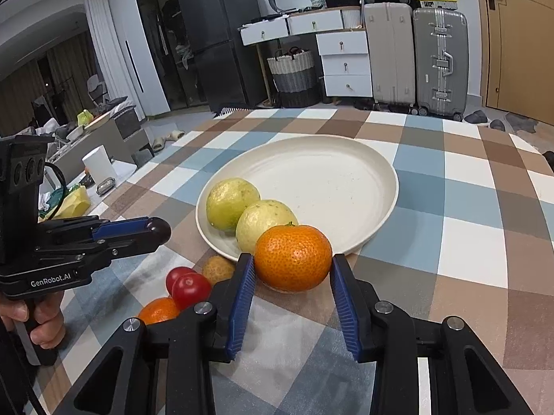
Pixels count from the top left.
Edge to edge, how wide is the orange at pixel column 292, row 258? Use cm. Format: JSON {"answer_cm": 3.6}
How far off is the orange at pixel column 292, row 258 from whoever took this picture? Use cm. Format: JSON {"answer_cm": 10.4}
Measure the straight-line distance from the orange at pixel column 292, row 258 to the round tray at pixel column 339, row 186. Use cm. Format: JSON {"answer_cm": 15.9}
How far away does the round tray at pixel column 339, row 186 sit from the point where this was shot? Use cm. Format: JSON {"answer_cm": 25.0}
